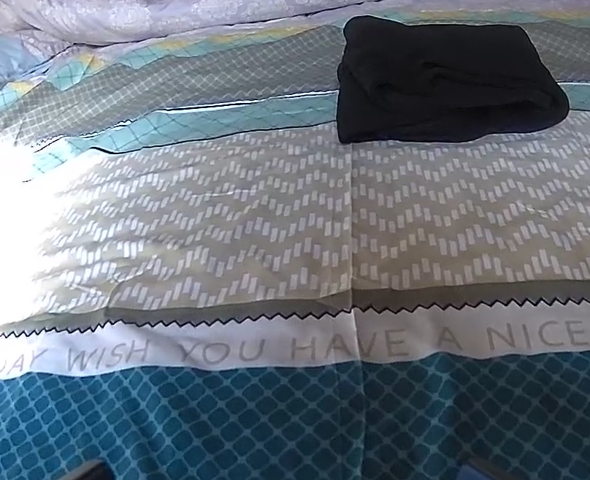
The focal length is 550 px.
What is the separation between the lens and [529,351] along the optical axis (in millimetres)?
263

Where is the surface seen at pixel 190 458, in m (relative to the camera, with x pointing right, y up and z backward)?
(-0.050, -0.101, -0.238)

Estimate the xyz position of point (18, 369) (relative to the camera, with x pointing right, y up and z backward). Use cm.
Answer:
(-17.9, -7.7, -31.2)

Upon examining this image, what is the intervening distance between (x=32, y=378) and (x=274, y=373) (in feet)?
0.505

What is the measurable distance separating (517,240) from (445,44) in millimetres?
228

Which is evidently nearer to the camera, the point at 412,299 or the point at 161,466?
the point at 161,466

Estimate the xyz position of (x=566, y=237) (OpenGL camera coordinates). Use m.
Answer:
(0.180, 0.007, -0.331)

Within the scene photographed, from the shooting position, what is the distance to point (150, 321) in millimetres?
326

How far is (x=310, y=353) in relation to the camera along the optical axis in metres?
0.283

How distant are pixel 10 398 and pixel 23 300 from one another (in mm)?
105

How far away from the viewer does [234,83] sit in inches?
25.58

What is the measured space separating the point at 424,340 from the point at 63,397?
0.207m

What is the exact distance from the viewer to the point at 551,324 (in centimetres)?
27.6

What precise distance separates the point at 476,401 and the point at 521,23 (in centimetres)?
66.4

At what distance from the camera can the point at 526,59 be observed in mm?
467

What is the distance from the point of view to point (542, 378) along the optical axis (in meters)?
0.247

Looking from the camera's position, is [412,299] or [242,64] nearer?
[412,299]

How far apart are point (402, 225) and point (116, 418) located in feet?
0.737

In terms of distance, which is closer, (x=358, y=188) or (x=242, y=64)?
(x=358, y=188)

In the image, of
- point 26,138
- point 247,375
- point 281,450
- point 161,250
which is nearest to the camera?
point 281,450

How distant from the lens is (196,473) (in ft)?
0.756

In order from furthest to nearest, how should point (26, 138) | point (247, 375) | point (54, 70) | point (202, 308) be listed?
1. point (54, 70)
2. point (26, 138)
3. point (202, 308)
4. point (247, 375)

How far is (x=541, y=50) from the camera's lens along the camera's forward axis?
625 mm
